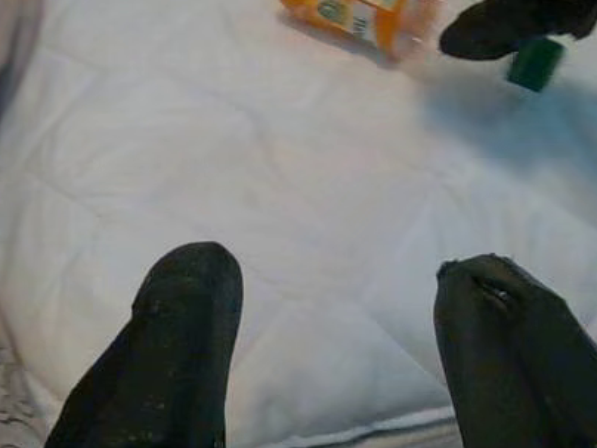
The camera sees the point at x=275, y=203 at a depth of 344 millimetres.
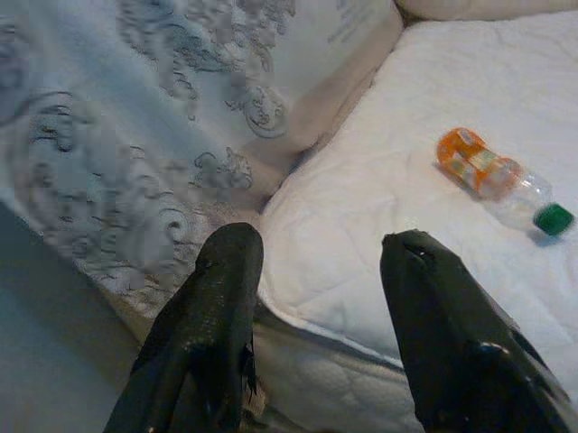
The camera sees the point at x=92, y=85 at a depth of 280 millimetres.
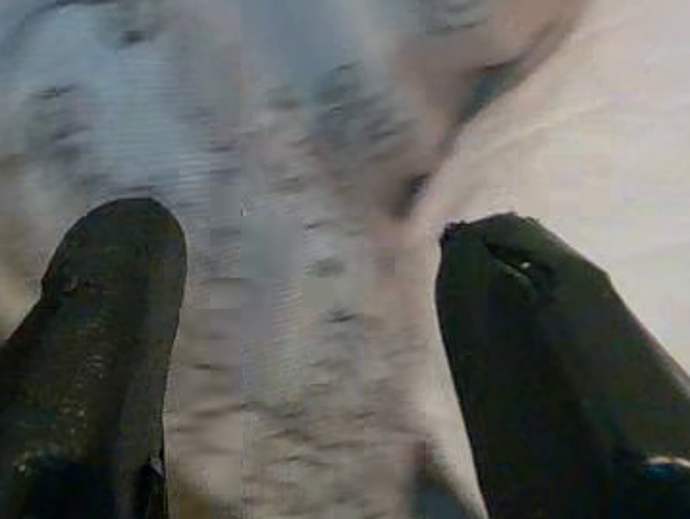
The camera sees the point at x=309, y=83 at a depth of 310 millimetres.
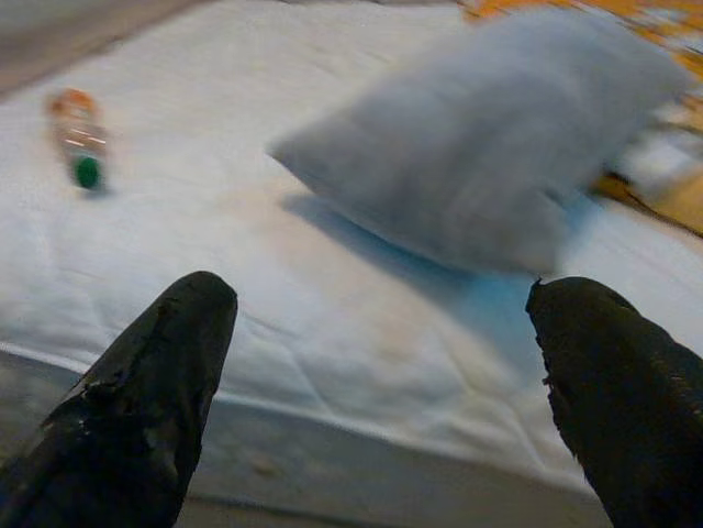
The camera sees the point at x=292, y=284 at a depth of 386 millimetres.
